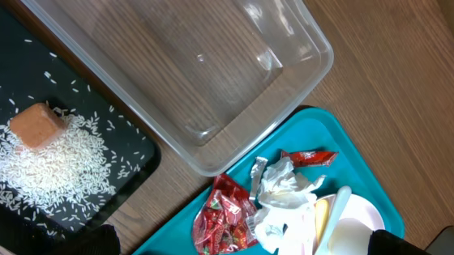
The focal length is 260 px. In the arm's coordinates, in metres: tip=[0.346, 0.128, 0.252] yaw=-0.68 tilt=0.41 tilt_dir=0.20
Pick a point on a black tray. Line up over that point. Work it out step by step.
Black tray: pixel (19, 60)
Where the gripper would land: (196, 156)
Offset right in the picture: about -0.178 m
Offset up in the picture: about 0.095 m
Picture right, in the arm's axes = (cos(yaw), sin(yaw)) = (cos(-0.68), sin(-0.68)) = (0.778, -0.629)
Picture up, in the arm's axes = (-sin(yaw), cos(yaw)) = (0.629, 0.778)
Move = offset right * picture right + offset up * picture up = -0.178 * (0.778, -0.629) + 0.095 * (0.629, 0.778) = (-0.079, 0.186) m
New position = tip + move = (0.346, 0.128) + (-0.079, 0.186) = (0.267, 0.314) m
Distance to move = sqrt((-0.079)^2 + 0.186^2) = 0.202 m
Lined up before moving (within 0.02 m)? 0.202 >= 0.02, so no
